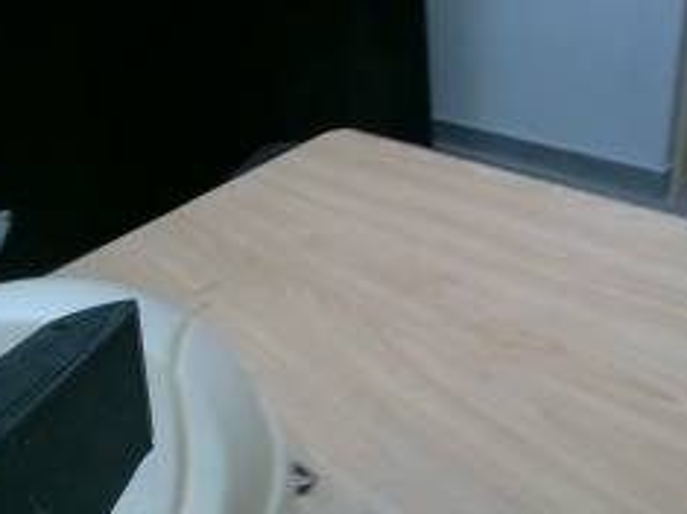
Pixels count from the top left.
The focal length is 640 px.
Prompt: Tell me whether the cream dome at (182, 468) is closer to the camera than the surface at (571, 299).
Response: yes

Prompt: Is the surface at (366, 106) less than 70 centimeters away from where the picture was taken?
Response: no

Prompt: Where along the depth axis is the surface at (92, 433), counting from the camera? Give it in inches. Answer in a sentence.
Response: Measured from the camera, the surface at (92, 433) is 3.0 inches away.

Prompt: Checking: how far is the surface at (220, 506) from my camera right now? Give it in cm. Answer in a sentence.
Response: The camera sees the surface at (220, 506) at a depth of 16.9 centimeters.

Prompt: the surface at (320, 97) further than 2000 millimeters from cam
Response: no

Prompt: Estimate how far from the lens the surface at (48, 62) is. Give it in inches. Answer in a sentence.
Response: Looking through the camera, the surface at (48, 62) is about 50.1 inches away.

